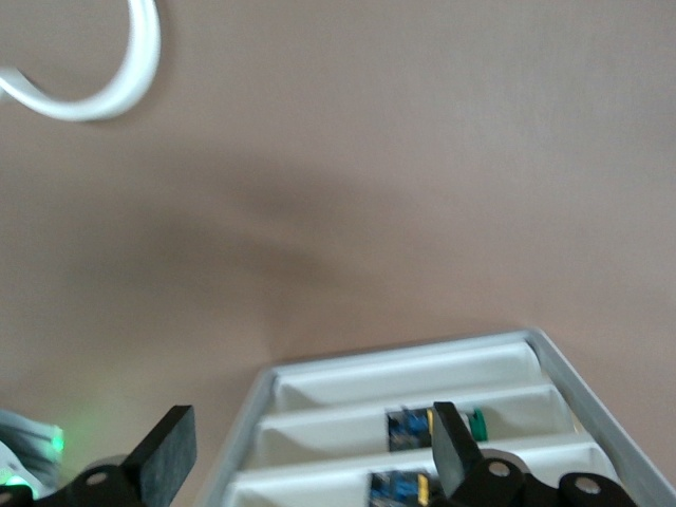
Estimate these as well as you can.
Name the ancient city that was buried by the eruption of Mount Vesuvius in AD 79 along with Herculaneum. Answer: Pompeii
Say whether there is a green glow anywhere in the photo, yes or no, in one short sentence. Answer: Yes, there is a green glow at the lower left.
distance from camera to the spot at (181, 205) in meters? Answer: 0.397
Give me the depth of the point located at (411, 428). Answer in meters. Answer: 0.319
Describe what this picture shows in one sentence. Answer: A robot's black gripper fingers are over a plain brownish surface, with a white and grey compartmented tray holding small blue items at the bottom and a curved white object at the top left.
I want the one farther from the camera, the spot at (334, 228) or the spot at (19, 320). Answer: spot at (19, 320)
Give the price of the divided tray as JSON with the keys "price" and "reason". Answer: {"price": null, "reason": "The photo doesn't show what the tray cost."}
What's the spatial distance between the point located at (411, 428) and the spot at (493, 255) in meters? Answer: 0.172
